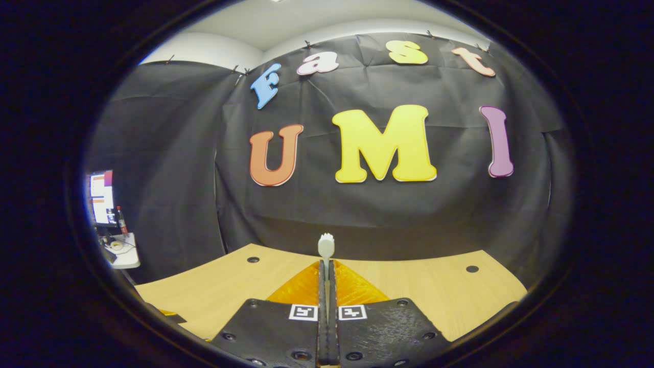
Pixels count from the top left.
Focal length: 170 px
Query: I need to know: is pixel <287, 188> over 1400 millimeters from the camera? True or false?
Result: False.
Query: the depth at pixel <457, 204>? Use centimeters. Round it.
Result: 43 centimeters.
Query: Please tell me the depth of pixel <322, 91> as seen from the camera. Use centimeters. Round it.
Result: 64 centimeters.
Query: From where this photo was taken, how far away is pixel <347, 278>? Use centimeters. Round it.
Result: 10 centimeters.
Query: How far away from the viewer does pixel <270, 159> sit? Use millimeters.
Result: 729 millimeters.
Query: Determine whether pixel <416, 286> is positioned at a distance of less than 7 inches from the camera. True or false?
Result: False.
